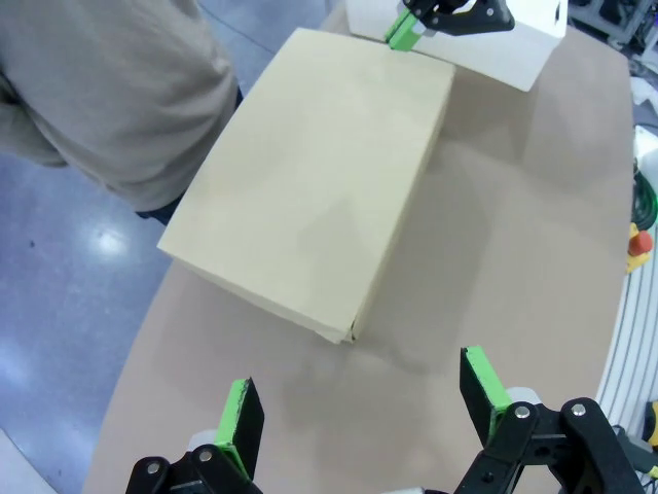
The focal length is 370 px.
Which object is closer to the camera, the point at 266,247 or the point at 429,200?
the point at 266,247

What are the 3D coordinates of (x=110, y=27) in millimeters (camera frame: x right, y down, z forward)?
(-271, -276, 339)

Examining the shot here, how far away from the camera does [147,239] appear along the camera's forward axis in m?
1.55

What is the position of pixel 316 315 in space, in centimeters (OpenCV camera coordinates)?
(-1.4, 5.5, 32.7)

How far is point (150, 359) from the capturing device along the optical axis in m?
0.45

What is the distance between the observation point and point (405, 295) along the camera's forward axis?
17.51 inches

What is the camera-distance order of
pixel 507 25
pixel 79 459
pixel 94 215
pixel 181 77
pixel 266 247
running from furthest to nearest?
pixel 94 215
pixel 79 459
pixel 181 77
pixel 266 247
pixel 507 25

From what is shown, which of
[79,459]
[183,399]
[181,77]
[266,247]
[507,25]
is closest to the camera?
[507,25]

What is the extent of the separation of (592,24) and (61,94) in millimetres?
2497

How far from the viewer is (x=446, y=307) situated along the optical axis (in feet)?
1.43

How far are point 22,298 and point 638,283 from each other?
2524mm

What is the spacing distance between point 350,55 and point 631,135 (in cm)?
51.0

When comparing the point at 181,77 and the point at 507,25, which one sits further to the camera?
the point at 181,77

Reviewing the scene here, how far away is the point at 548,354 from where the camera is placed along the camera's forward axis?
0.41 meters

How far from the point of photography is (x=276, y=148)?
0.38 meters

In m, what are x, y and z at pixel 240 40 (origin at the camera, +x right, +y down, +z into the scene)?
(-0.504, -1.164, 1.776)

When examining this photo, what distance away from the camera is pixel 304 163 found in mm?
373

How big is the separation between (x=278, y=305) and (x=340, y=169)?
0.481 ft

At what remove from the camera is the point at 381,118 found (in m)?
0.38

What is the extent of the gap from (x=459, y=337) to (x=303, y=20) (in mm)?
1960

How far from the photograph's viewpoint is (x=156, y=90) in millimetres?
454

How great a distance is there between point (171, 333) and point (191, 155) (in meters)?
0.31

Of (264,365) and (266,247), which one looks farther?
(264,365)
